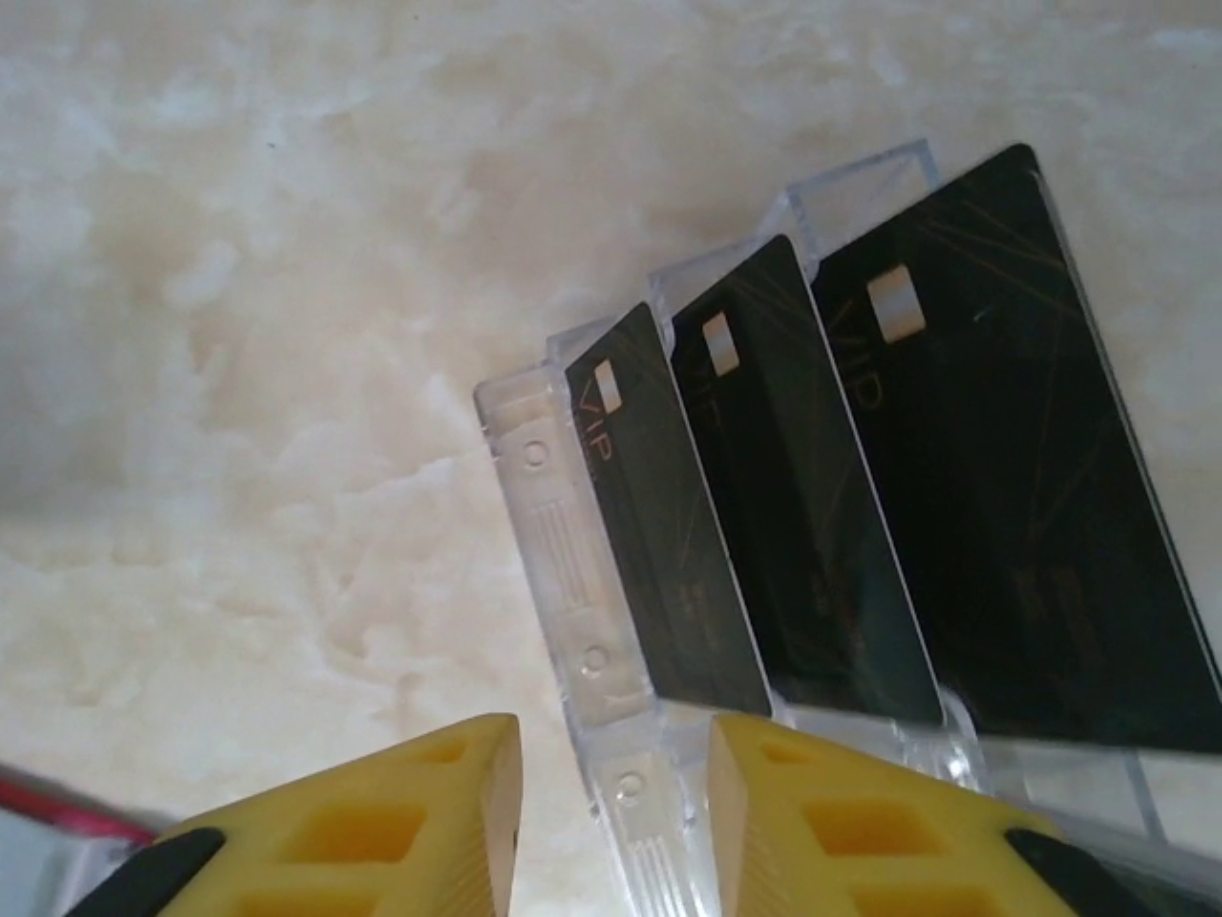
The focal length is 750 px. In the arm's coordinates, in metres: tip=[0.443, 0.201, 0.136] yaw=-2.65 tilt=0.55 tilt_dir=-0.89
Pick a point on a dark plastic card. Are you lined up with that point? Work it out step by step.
Dark plastic card: at (1033, 545)
Going straight down, the gripper lands at: (654, 648)
Offset right in the picture ≈ 0.061 m
Offset up in the picture ≈ 0.025 m
Picture right, in the arm's axes = (cos(yaw), sin(yaw)) = (cos(-2.65), sin(-2.65)) = (-0.882, -0.472)
Picture up, in the arm's axes = (-sin(yaw), cos(yaw)) = (0.472, -0.882)
Move = offset right * picture right + offset up * picture up = 0.061 * (-0.882, -0.472) + 0.025 * (0.472, -0.882) = (-0.042, -0.051) m
New position = tip + move = (0.443, 0.201) + (-0.042, -0.051) = (0.401, 0.150) m
Distance to move = sqrt((-0.042)^2 + (-0.051)^2) = 0.066 m
Lined up (within 0.02 m)? 0.066 >= 0.02, so no
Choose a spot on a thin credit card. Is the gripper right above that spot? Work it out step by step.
Thin credit card: at (655, 507)
Going straight down, the gripper lands at: (654, 648)
Offset right in the picture ≈ 0.001 m
Offset up in the picture ≈ 0.032 m
Picture right, in the arm's axes = (cos(yaw), sin(yaw)) = (cos(-2.65), sin(-2.65)) = (-0.882, -0.472)
Picture up, in the arm's axes = (-sin(yaw), cos(yaw)) = (0.472, -0.882)
Move = offset right * picture right + offset up * picture up = 0.001 * (-0.882, -0.472) + 0.032 * (0.472, -0.882) = (0.014, -0.029) m
New position = tip + move = (0.443, 0.201) + (0.014, -0.029) = (0.457, 0.172) m
Distance to move = sqrt(0.014^2 + (-0.029)^2) = 0.032 m
Lined up (within 0.02 m)? 0.032 >= 0.02, so no
